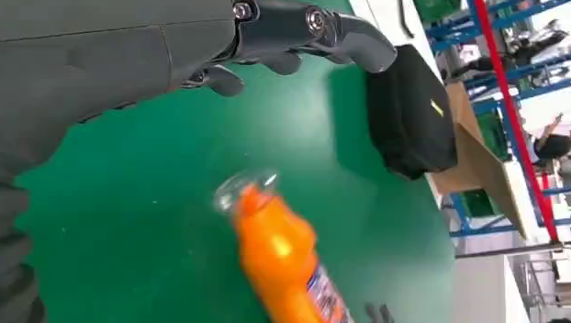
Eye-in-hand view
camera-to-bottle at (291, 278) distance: 360 millimetres
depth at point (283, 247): 362 millimetres
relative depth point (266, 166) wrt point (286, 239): 109 millimetres
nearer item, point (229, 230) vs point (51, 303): point (51, 303)
